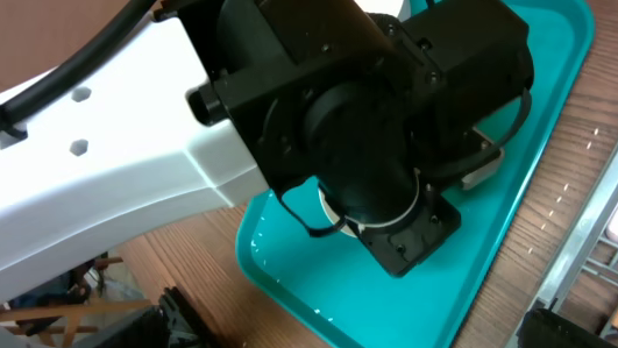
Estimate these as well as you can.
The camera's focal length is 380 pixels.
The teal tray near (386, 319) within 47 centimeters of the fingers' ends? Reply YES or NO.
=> YES.
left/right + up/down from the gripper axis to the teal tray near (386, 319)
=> Right: 4.3 centimeters, then down: 21.4 centimeters.
